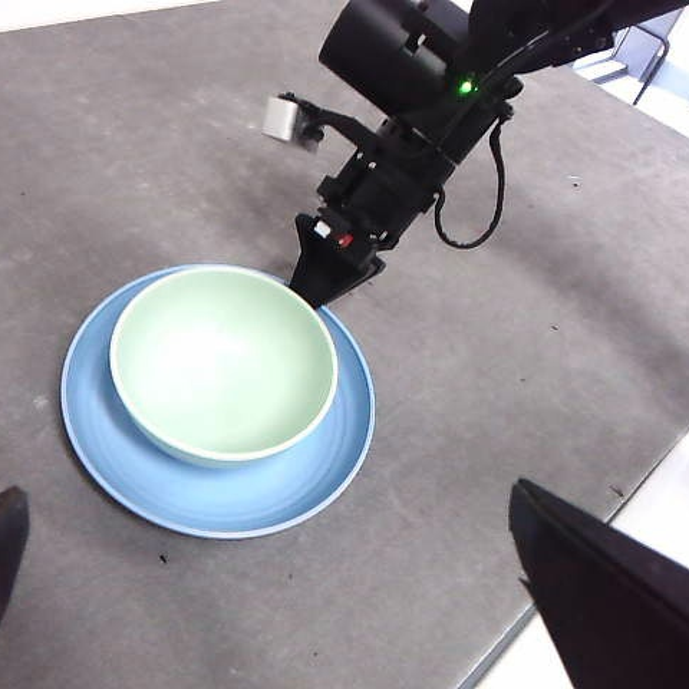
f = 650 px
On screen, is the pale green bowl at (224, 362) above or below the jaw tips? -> Above
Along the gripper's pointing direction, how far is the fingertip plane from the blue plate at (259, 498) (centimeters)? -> 24.0 centimeters
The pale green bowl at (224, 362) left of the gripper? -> Yes
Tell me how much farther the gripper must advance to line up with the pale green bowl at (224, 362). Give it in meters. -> 0.319 meters
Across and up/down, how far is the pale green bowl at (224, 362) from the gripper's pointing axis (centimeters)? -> Left by 3.4 centimeters and down by 10.0 centimeters
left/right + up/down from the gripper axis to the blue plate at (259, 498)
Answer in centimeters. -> Left by 0.9 centimeters and down by 15.9 centimeters
